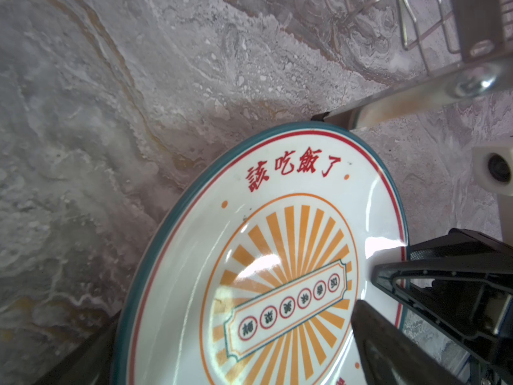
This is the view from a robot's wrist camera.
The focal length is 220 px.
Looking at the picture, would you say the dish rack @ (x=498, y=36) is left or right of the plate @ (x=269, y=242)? right
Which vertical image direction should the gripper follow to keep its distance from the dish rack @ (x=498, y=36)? down
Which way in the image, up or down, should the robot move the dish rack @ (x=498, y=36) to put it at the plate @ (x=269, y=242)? down
